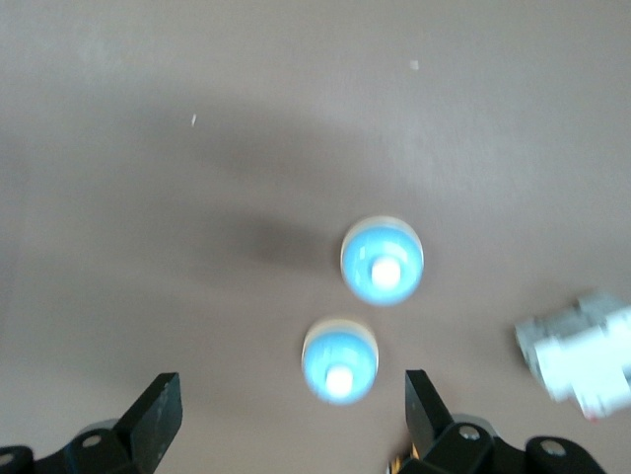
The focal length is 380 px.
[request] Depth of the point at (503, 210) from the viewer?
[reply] Approximately 28.4 centimetres
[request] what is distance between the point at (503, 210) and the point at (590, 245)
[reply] Approximately 7.1 centimetres
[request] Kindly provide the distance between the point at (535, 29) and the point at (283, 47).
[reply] Approximately 17.2 centimetres
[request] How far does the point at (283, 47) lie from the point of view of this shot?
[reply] Approximately 27.0 centimetres
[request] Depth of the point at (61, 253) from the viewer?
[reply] Approximately 32.1 centimetres
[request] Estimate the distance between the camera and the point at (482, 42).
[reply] Approximately 25.9 centimetres
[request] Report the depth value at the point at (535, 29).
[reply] Approximately 25.4 centimetres
